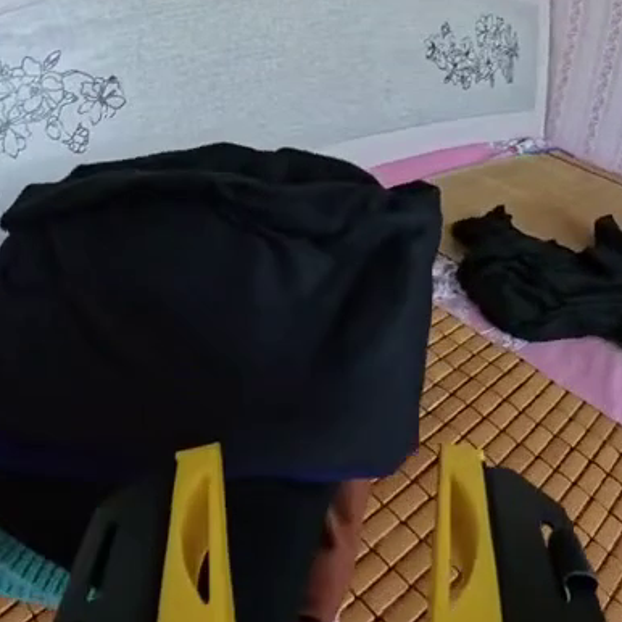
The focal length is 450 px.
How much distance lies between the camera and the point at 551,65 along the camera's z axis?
3.617ft

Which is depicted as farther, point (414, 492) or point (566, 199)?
point (566, 199)

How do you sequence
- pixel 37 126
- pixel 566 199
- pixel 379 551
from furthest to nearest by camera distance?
pixel 566 199, pixel 37 126, pixel 379 551

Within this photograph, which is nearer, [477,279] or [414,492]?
[414,492]

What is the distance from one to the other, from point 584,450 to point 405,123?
2.365 ft

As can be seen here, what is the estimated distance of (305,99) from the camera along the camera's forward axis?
0.717 metres

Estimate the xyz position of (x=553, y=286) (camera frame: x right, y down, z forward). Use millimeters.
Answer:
(291, -44, 510)

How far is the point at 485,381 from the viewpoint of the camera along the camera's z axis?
0.440m

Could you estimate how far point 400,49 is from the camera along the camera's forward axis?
0.801m

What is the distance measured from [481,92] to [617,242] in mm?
519

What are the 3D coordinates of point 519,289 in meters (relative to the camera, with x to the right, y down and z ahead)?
(0.251, -0.037, 0.522)

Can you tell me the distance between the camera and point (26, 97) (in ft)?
1.487

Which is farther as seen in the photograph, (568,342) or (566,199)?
(566,199)

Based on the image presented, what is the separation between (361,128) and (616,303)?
0.532 meters

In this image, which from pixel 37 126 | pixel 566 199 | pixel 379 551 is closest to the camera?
pixel 379 551

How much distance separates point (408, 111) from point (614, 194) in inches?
20.32

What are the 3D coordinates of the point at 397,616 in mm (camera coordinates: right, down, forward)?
(60, 207, 258)

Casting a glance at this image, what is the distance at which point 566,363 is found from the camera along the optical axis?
464mm

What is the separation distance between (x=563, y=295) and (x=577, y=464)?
0.754 feet

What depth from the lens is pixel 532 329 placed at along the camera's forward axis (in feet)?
1.611

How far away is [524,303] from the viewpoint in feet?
1.671

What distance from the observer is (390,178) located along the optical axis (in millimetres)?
888

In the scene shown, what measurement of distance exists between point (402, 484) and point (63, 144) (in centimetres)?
53.9
